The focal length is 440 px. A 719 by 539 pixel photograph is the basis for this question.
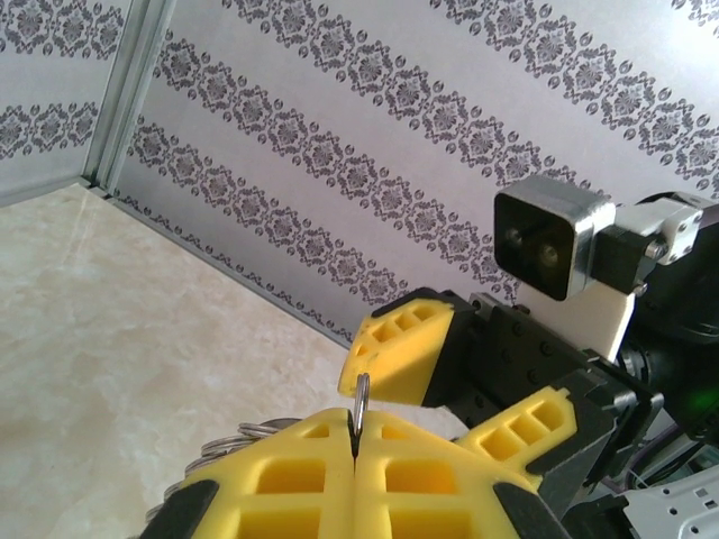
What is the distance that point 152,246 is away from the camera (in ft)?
2.00

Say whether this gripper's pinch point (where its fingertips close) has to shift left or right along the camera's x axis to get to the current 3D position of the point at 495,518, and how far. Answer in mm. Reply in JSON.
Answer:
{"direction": "right", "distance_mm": 18}

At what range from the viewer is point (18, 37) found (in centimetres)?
46.4

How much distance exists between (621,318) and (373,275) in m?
0.53

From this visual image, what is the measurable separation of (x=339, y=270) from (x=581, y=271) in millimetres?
550

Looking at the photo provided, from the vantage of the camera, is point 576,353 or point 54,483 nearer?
point 576,353

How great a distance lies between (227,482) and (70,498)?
0.36 metres

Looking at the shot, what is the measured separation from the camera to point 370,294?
72.0cm

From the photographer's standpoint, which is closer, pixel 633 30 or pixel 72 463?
pixel 72 463

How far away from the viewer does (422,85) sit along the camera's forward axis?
1.908 feet

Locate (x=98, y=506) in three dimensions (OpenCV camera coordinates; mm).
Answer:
(-193, 178, 333)

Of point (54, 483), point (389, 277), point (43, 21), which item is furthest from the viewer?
point (389, 277)

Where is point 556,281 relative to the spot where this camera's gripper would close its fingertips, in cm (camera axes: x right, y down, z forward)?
(8.2, -3.1, 8.4)

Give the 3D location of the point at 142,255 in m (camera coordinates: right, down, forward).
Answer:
(-0.278, -0.024, 0.583)

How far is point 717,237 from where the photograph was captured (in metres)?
0.20

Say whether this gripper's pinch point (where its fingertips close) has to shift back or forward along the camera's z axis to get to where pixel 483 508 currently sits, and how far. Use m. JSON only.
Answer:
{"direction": "back", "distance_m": 0.036}

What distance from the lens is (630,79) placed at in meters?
0.54

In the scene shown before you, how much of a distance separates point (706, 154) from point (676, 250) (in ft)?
1.71

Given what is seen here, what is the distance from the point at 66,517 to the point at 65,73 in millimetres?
508

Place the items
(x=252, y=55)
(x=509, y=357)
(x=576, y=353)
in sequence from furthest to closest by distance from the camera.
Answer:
(x=252, y=55)
(x=509, y=357)
(x=576, y=353)

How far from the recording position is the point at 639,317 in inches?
8.89

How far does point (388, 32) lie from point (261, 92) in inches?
7.58

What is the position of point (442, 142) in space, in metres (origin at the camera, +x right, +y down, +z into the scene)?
(0.124, -0.180, 0.605)

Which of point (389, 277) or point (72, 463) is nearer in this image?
point (72, 463)

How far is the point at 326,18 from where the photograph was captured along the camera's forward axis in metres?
0.57

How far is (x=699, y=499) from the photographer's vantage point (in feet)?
1.28

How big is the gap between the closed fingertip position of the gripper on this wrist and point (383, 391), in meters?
0.11
